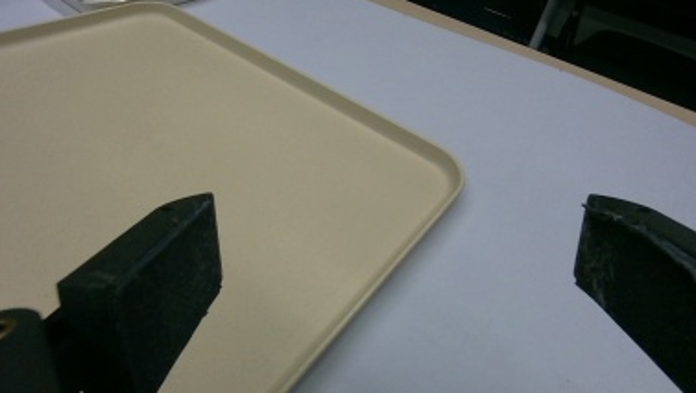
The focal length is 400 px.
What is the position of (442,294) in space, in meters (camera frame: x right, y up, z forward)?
(0.052, -0.054, 0.220)

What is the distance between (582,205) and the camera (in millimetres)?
282

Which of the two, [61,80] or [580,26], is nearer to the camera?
[61,80]

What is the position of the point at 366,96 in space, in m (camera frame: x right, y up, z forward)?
(0.017, 0.089, 0.355)

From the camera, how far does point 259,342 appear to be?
19.0 cm

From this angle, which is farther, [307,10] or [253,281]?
[307,10]

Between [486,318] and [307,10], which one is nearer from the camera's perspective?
[486,318]

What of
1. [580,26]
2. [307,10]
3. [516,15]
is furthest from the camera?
[516,15]

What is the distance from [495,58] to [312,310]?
366 millimetres

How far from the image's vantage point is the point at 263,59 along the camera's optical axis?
1.176 ft

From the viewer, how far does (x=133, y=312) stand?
0.062m

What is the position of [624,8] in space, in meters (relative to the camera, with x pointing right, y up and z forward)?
(0.810, 0.551, 1.120)

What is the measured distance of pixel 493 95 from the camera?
380 millimetres

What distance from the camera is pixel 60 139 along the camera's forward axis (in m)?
0.273

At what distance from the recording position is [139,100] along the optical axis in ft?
1.026

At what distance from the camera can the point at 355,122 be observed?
0.318 m

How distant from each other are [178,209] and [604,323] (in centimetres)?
23.0

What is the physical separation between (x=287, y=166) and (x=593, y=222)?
217 millimetres

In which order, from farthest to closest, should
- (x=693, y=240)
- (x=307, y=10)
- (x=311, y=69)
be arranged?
(x=307, y=10)
(x=311, y=69)
(x=693, y=240)

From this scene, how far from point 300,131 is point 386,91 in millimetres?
105

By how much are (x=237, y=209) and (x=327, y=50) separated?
0.232 metres

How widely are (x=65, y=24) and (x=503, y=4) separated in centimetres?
181.9

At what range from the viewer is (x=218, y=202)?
24.9cm
